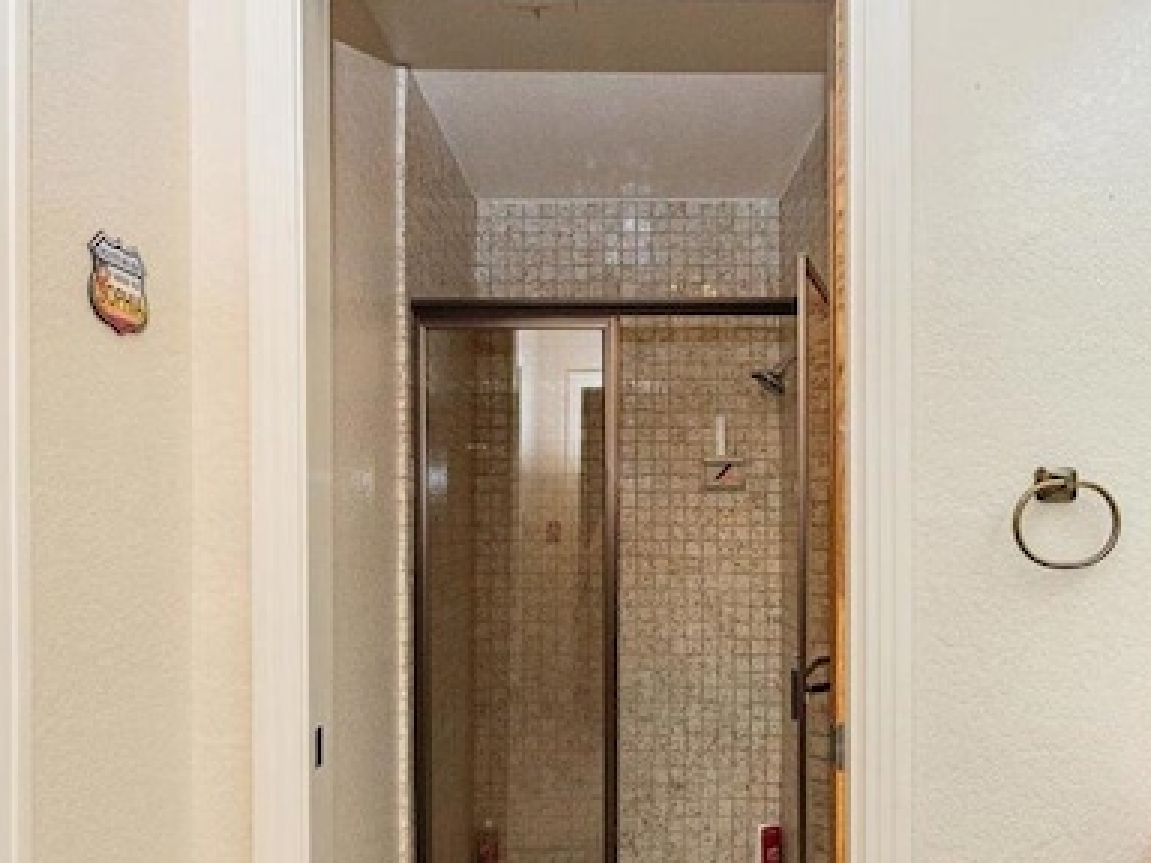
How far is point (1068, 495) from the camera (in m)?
1.358
